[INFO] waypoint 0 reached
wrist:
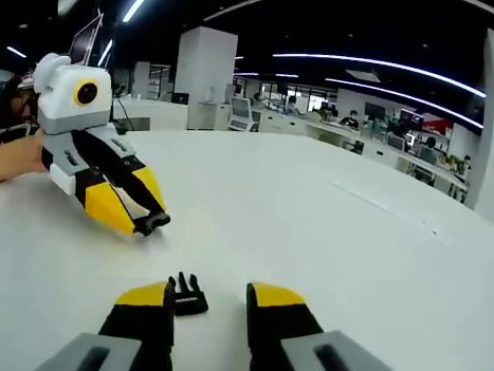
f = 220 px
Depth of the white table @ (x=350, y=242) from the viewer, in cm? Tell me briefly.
21.6 centimeters, roughly.
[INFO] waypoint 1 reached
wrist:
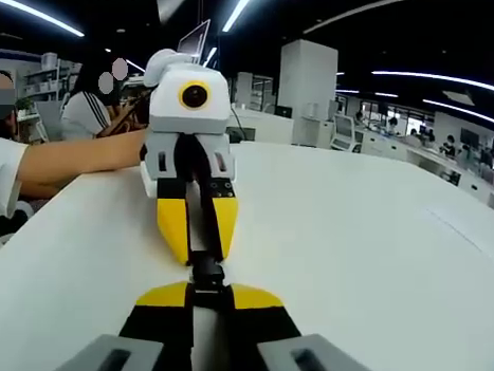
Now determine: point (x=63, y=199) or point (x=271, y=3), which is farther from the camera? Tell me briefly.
It would be point (x=271, y=3).
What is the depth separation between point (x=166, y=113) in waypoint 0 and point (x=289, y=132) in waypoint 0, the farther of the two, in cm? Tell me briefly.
Point (x=289, y=132) in waypoint 0 sits 99.0 centimeters further back.
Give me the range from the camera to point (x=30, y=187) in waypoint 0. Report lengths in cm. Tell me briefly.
I'd say 18.7 centimeters.
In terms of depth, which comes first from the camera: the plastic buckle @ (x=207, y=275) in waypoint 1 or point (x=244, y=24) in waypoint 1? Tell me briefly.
The plastic buckle @ (x=207, y=275) in waypoint 1, I think.
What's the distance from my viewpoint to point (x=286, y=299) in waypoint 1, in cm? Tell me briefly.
12.7 centimeters.
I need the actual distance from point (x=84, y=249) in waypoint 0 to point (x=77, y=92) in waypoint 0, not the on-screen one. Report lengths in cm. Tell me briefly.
15.2 centimeters
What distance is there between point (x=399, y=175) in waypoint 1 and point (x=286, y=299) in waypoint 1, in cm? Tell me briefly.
It's about 58.9 centimeters.
